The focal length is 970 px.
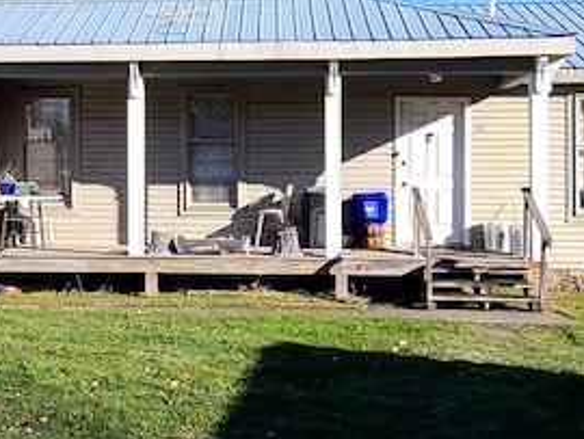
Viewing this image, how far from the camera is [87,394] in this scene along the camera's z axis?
7.13 metres

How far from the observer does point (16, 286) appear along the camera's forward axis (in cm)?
1327

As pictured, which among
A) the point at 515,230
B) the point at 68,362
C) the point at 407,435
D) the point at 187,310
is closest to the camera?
the point at 407,435

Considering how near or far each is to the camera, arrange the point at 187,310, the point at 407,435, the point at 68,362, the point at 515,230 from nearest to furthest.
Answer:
the point at 407,435
the point at 68,362
the point at 187,310
the point at 515,230

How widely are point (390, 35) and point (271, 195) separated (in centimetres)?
323

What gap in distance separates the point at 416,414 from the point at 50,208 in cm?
874

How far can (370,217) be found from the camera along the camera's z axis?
14.0 meters

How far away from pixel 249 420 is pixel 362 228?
7634 millimetres

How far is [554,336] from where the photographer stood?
35.0 feet

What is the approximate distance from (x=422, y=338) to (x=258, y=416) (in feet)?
11.7

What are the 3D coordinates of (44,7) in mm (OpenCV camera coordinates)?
(-3687, -3168, 14051)

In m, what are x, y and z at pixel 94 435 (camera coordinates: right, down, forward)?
(-1.26, 1.38, 6.16)

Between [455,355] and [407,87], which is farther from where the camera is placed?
[407,87]

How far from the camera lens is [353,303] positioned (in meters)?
12.4

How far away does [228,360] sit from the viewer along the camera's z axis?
8.54m

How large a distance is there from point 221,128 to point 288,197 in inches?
57.0

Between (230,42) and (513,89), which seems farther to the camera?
(513,89)

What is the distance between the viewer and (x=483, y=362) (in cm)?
903

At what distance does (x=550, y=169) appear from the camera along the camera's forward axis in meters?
14.7

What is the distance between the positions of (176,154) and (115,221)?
137 cm

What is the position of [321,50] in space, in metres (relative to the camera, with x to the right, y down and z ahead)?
(0.36, -2.13, 12.34)

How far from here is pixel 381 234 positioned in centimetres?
1408

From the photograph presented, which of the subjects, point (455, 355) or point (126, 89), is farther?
point (126, 89)
